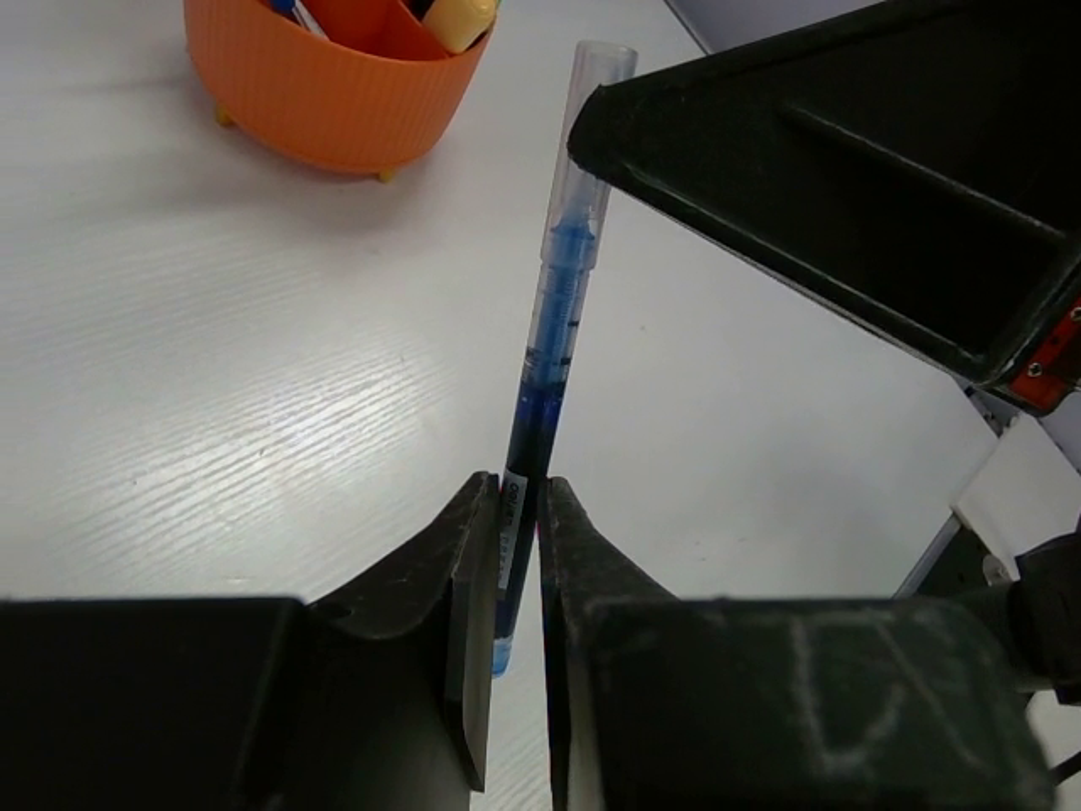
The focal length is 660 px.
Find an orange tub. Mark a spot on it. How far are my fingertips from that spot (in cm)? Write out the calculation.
Where the fingertips would meet: pixel (519, 487), depth ≈ 14.9 cm
Orange tub: pixel (362, 102), depth ≈ 31.5 cm
Ahead = object depth - fingertip depth = 31.5 - 14.9 = 16.6 cm
Right of the fingertips ≈ -8.2 cm
Down from the fingertips ≈ -16.6 cm
Total distance = sqrt(ahead^2 + right^2 + down^2) = sqrt(16.6^2 + (-8.2)^2 + (-16.6)^2) = 24.9 cm
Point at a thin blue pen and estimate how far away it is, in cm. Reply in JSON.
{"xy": [576, 203], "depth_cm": 12.4}
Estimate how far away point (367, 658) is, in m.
0.044
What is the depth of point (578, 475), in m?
0.365
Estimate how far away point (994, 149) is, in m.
0.104
